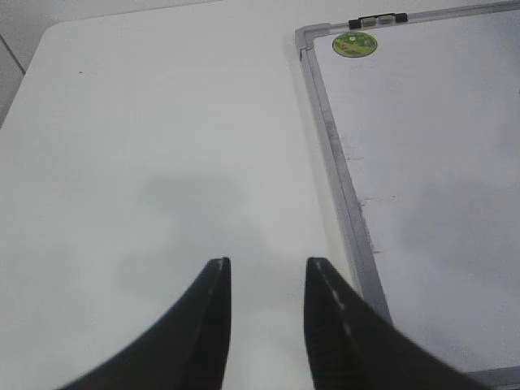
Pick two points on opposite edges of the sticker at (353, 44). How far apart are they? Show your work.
Actual span ≈ 5.9 cm
Edge pixels: (332, 44), (377, 44)
Apparent span = 377 - 332 = 45 px
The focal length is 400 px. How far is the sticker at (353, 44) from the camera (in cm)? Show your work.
Depth = focal length * actual span / apparent span = 400 * 5.9 / 45 = 52.4 cm
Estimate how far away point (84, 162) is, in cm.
44.0
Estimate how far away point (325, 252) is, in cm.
35.6
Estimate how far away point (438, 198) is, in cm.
38.0
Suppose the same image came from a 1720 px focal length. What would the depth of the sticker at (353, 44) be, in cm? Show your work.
Depth = focal length * actual span / apparent span = 1720 * 5.9 / 45 = 225.5 cm
